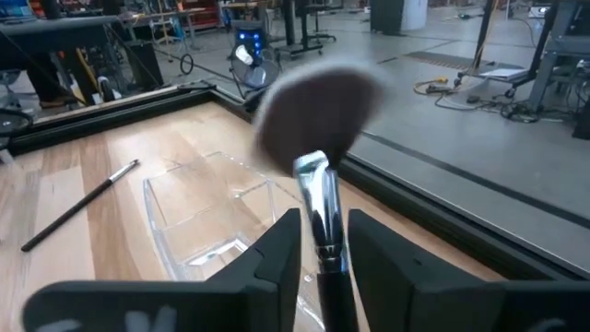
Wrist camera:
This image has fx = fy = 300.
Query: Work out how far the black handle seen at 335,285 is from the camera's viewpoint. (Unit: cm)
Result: roughly 9.5 cm
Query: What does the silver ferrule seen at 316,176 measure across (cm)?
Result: roughly 1.1 cm
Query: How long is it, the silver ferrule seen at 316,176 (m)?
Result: roughly 0.040 m
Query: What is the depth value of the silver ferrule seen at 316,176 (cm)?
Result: roughly 10.2 cm
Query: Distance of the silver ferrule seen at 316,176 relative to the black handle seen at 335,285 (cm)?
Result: roughly 3.6 cm
